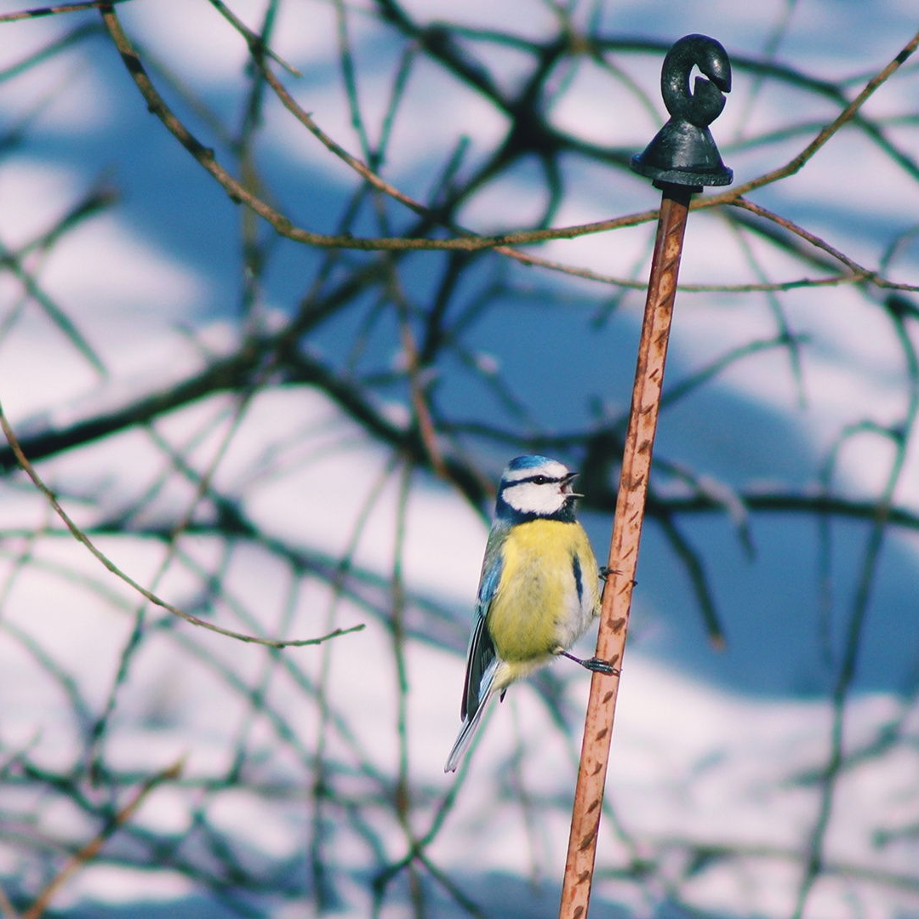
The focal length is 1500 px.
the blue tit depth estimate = 51cm
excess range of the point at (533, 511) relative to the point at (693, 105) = 18cm
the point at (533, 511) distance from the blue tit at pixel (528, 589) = 3cm
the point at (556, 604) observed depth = 50cm
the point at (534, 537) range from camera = 51cm
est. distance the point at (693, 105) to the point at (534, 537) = 21cm
